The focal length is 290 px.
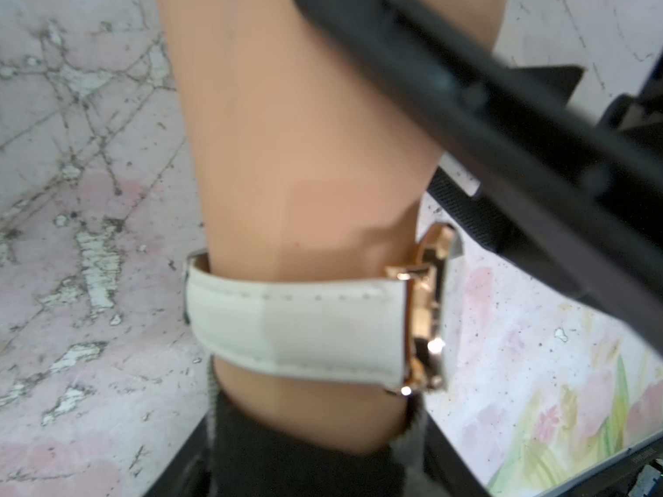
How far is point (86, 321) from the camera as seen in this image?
113mm

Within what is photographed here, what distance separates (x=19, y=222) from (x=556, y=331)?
1.040ft

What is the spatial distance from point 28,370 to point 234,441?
108mm

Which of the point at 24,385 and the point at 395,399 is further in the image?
the point at 24,385

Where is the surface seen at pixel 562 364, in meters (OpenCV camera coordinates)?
(0.180, 0.084, 0.244)

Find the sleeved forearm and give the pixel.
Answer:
(301,472)

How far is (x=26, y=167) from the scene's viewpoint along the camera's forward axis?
0.319 feet

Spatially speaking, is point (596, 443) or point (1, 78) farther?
point (596, 443)

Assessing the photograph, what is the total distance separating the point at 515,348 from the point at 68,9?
0.290 meters

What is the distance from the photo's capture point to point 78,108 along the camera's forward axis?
0.327ft

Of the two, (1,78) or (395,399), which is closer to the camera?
(395,399)

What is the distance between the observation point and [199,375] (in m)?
0.134

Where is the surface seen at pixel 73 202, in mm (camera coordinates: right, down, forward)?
(-97, -16, 104)

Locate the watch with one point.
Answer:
(297,327)

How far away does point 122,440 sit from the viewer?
0.416 ft

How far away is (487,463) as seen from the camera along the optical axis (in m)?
0.231

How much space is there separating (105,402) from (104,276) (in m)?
0.052

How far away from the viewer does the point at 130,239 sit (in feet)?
0.373

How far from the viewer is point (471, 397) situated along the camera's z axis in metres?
0.210
